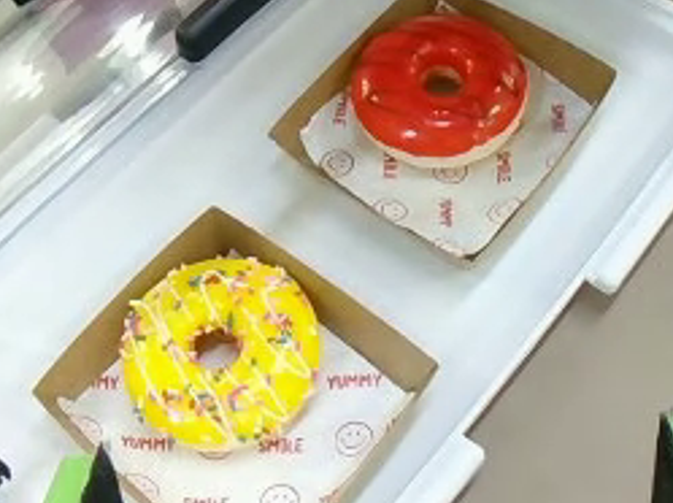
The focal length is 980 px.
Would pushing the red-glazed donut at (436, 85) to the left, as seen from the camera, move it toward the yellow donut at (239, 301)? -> yes
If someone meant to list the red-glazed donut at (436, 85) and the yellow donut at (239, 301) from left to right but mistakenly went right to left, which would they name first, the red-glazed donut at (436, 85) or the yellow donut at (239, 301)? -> the red-glazed donut
